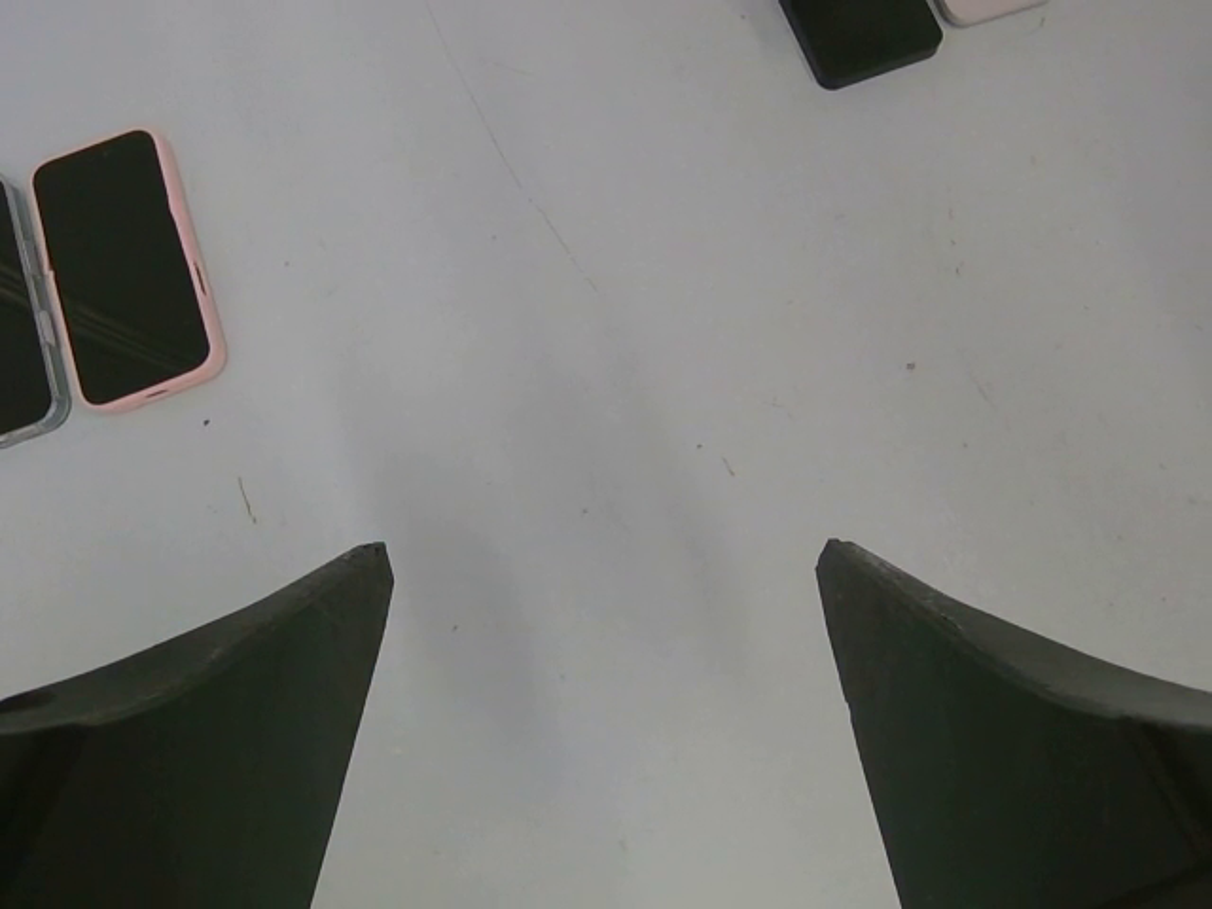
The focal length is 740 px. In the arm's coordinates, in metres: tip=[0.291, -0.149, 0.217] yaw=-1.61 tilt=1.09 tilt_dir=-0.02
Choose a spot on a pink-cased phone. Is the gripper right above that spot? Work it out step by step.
Pink-cased phone: pixel (216, 358)
Spot straight below the gripper: (629, 590)
Error right in the image ≈ -0.210 m
Error up in the image ≈ 0.118 m
Image right, in the arm's axes = (cos(yaw), sin(yaw)) = (cos(-1.61), sin(-1.61)) = (-0.039, -0.999)
Image up, in the arm's axes = (-sin(yaw), cos(yaw)) = (0.999, -0.039)
Move = error right × image right + error up × image up = -0.210 × (-0.039, -0.999) + 0.118 × (0.999, -0.039) = (0.126, 0.205) m
Target = tip + move = (0.291, -0.149) + (0.126, 0.205) = (0.417, 0.056) m
Length of the move = √(0.126² + 0.205²) = 0.241 m
Lined up (within 0.02 m)? 0.241 ≥ 0.02, so no
